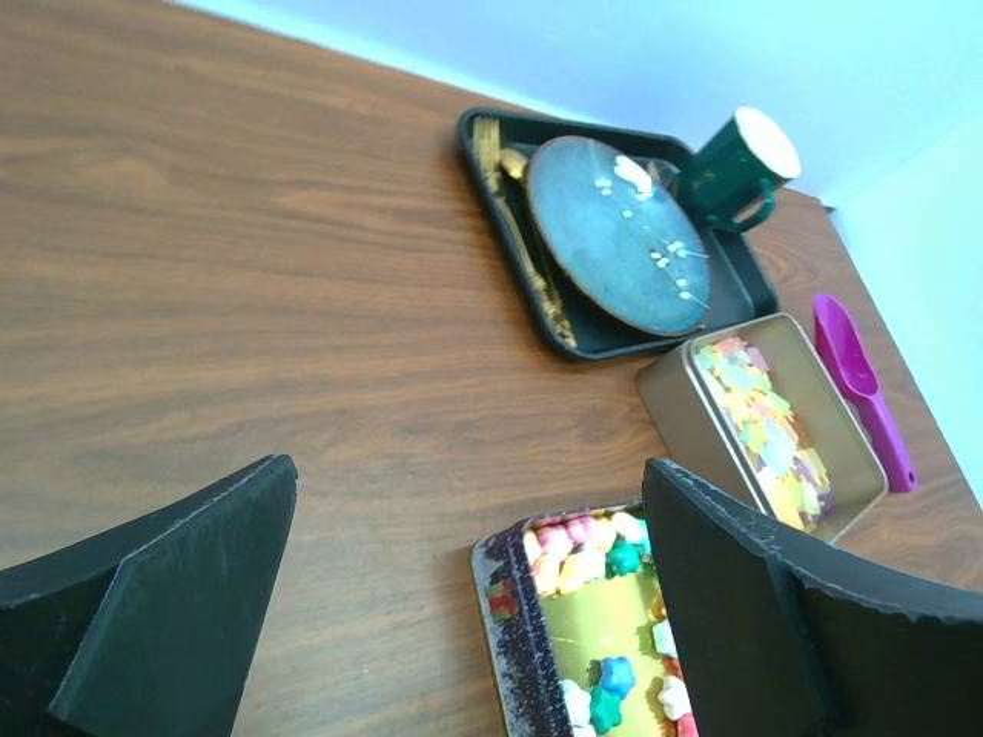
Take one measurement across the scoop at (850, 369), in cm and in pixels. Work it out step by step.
Actual size: about 22.8 cm
Edges: (817, 295), (903, 490)
Size in the image = sqrt((903 - 817)^2 + (490 - 295)^2) = 213 px
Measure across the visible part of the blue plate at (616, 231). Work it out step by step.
Actual size: about 20.7 cm
Edges: (545, 145), (695, 328)
Size in the image = sqrt((695 - 545)^2 + (328 - 145)^2) = 237 px
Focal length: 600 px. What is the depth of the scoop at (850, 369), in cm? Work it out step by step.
Distance = focal length * actual size / size in the image = 600 * 22.8 / 213 = 64.2 cm
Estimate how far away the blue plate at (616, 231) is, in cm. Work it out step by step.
Distance = focal length * actual size / size in the image = 600 * 20.7 / 237 = 52.4 cm
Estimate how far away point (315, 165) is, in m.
0.414
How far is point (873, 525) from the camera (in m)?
0.593
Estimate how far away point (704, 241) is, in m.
0.654
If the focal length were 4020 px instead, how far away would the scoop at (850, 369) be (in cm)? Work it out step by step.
Distance = focal length * actual size / size in the image = 4020 * 22.8 / 213 = 430.3 cm
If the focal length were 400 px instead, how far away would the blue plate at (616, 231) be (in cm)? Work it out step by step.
Distance = focal length * actual size / size in the image = 400 * 20.7 / 237 = 34.9 cm
